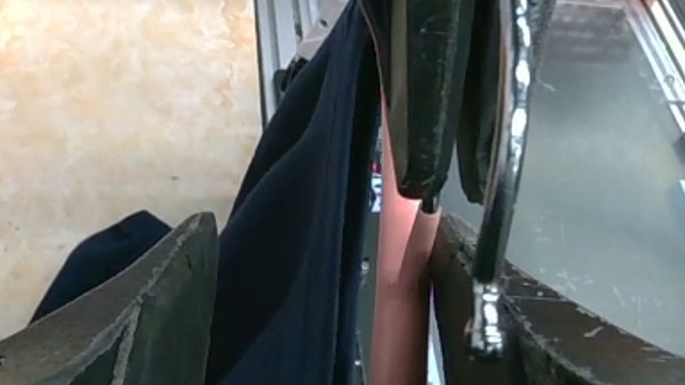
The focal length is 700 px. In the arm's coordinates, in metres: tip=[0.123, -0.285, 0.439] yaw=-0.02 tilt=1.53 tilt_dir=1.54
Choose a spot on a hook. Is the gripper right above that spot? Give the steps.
Hook: pixel (505, 125)
Spot straight below the gripper: (325, 233)
Error right in the picture: about 0.014 m
Error up in the picture: about -0.019 m (measured parallel to the ground, though from here the point appears above the landing spot)
Picture right, in the arm's axes = (cos(yaw), sin(yaw)) = (cos(-0.02), sin(-0.02)) = (1.000, -0.020)
Picture up, in the arm's axes = (-sin(yaw), cos(yaw)) = (0.020, 1.000)
Move = error right * picture right + error up * picture up = 0.014 * (1.000, -0.020) + (-0.019) * (0.020, 1.000) = (0.014, -0.019) m
New position = tip + move = (0.123, -0.285) + (0.014, -0.019) = (0.137, -0.304) m
Distance to move = sqrt(0.014^2 + (-0.019)^2) = 0.024 m
Lined up (within 0.02 m)? 0.024 >= 0.02, so no
